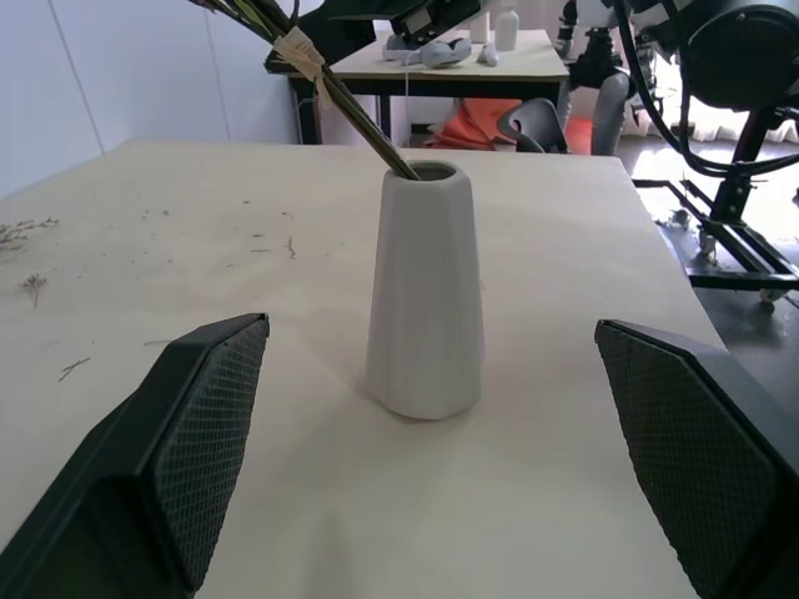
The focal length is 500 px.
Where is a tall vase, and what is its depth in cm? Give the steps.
Location: (426, 327)
Endpoints: (422, 418), (431, 162)
Size in the image = √((431 - 422)² + (418 - 162)²) = 256 px
Physical size ≈ 14.1 cm
Depth = focal length × physical size / size in the image = 500 × 14.1 / 256 = 27.5 cm
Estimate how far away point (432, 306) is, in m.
0.256
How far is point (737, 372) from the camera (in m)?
0.071
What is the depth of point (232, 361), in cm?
8.2
